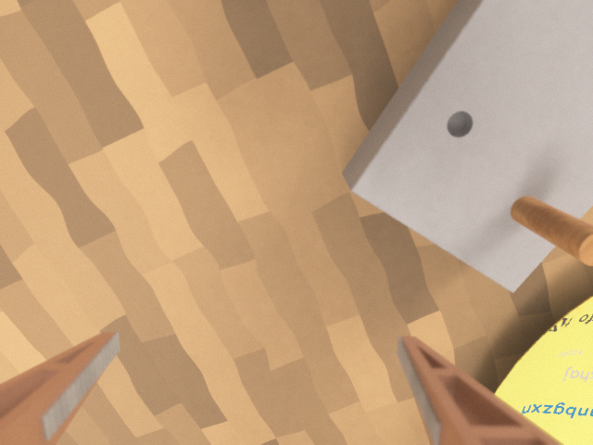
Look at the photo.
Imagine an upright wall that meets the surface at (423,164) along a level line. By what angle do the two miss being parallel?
Around 90 deg
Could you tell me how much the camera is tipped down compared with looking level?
Around 71 deg
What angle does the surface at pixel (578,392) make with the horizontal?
Around 0 deg
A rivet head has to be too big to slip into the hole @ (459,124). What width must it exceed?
Around 1 cm
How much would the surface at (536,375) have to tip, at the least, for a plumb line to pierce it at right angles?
Around 20 deg
